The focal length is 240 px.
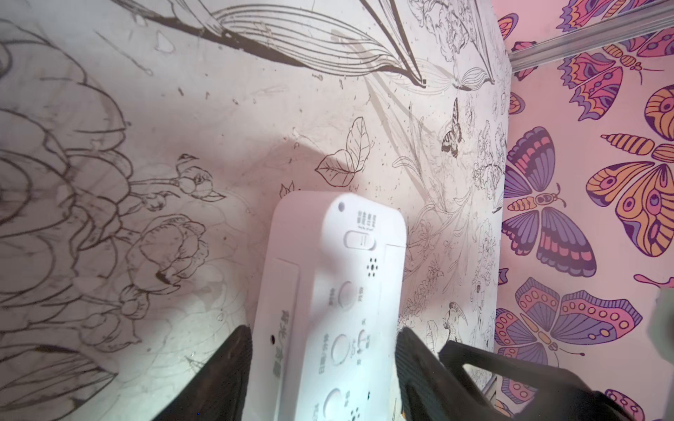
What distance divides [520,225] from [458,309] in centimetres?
35.2

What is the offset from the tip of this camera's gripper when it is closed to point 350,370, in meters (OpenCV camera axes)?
(0.012, 0.023, 0.019)

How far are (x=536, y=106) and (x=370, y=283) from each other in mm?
737

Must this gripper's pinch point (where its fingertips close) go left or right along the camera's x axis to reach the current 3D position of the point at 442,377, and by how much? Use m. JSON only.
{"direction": "right", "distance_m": 0.033}

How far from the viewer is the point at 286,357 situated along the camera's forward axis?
0.098 metres

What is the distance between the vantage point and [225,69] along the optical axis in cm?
11.6

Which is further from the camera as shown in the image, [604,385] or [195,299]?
[604,385]

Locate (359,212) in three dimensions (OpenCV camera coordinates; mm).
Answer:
(17, 2, 116)

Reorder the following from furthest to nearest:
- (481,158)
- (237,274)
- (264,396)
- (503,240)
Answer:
(503,240), (481,158), (237,274), (264,396)

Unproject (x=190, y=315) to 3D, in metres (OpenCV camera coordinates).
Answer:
(-0.062, 0.047, 0.108)

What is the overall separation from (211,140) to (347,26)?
0.443 feet

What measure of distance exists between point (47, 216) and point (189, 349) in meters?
0.072

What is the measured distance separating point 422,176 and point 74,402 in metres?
0.289

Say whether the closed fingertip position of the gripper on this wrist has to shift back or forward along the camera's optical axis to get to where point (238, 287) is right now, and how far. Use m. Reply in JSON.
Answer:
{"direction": "forward", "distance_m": 0.029}

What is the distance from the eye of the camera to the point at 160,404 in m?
0.101

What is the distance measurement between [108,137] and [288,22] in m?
0.111

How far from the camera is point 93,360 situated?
8.7 centimetres

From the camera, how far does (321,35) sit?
15.8 centimetres

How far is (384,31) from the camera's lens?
0.686ft

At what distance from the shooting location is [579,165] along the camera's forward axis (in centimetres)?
51.6

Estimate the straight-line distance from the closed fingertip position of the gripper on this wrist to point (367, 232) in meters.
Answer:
0.050

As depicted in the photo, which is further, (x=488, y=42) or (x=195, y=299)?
(x=488, y=42)

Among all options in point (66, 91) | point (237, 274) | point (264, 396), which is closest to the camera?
point (66, 91)

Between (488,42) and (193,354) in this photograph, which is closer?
(193,354)

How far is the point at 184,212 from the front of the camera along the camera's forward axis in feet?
0.346

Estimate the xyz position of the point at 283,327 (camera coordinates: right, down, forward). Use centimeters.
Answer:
(-1.8, 4.9, 10.2)

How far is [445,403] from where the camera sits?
61mm
